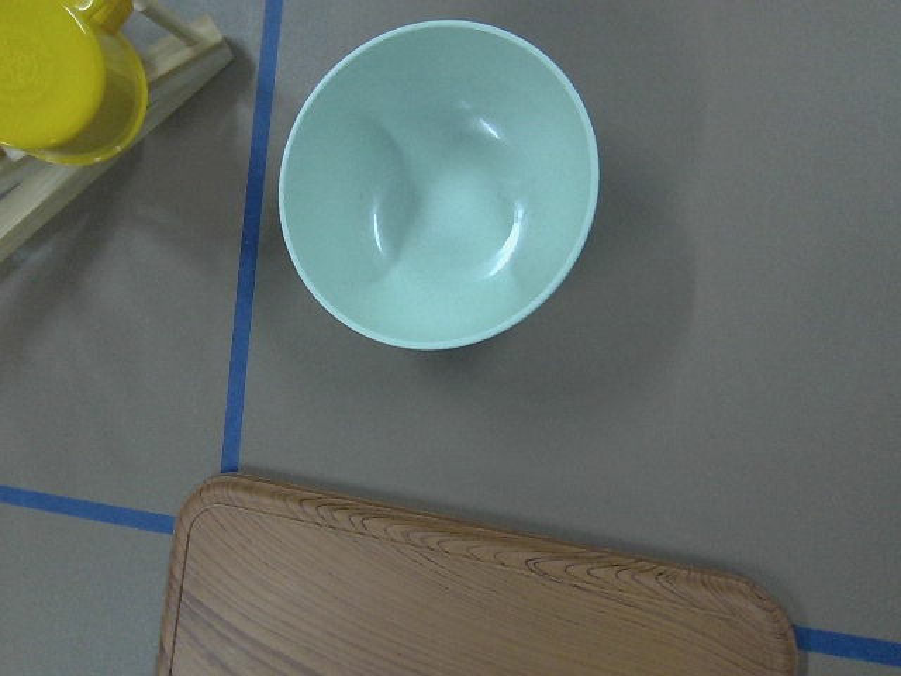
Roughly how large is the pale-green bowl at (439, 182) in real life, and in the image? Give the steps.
True size ≈ 13.4 cm
Edges: (320, 302), (556, 66)
Apparent size = √((556 − 320)² + (302 − 66)²) = 334 px
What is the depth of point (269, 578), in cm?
32.6
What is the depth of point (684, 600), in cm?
28.0
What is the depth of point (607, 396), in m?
0.30
